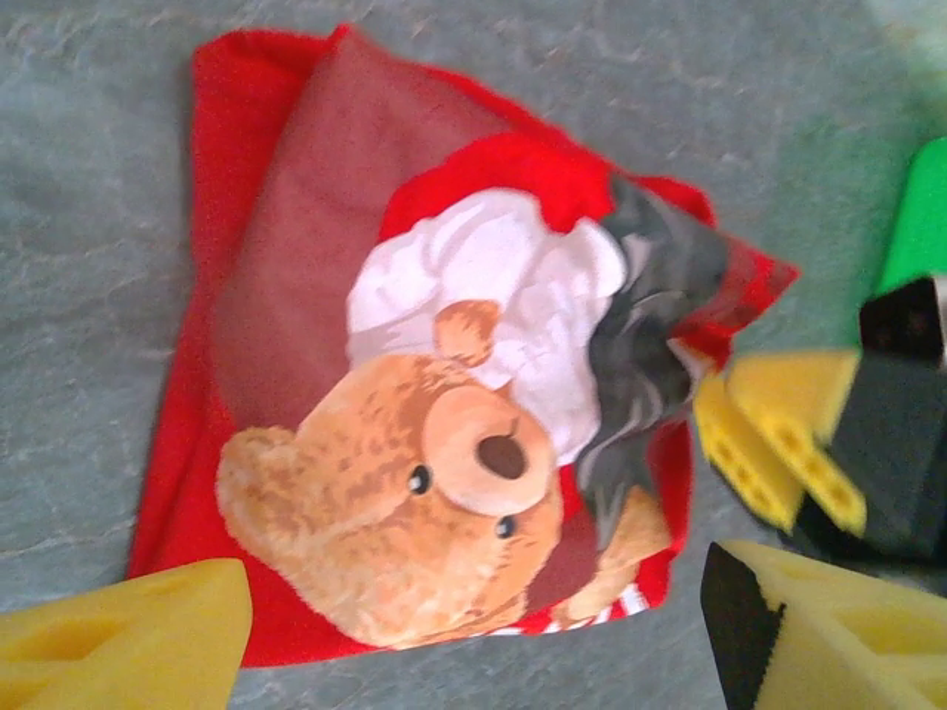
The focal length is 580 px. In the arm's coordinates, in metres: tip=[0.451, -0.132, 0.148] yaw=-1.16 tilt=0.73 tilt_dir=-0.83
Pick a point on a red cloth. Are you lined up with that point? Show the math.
Red cloth: at (252, 74)
Going straight down, the gripper lands at: (268, 428)
Error right in the image ≈ 0.014 m (measured in the arm's xy plane; from this camera angle, the point appears left of the landing spot)
Error up in the image ≈ 0.097 m
Image right, in the arm's axes = (cos(yaw), sin(yaw)) = (cos(-1.16), sin(-1.16)) = (0.399, -0.917)
Image up, in the arm's axes = (-sin(yaw), cos(yaw)) = (0.917, 0.399)
Move = error right * image right + error up * image up = 0.014 * (0.399, -0.917) + 0.097 * (0.917, 0.399) = (0.095, 0.026) m
New position = tip + move = (0.451, -0.132) + (0.095, 0.026) = (0.546, -0.106) m
Distance to move = sqrt(0.095^2 + 0.026^2) = 0.098 m
Lined up (within 0.02 m)? 0.098 >= 0.02, so no
